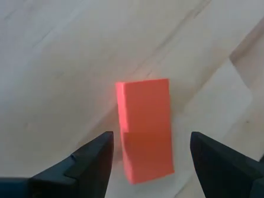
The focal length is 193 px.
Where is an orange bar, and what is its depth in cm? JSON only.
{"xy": [144, 130], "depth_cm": 11.2}
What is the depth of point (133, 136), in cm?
11.1
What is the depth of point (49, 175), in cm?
5.9
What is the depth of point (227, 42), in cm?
14.2
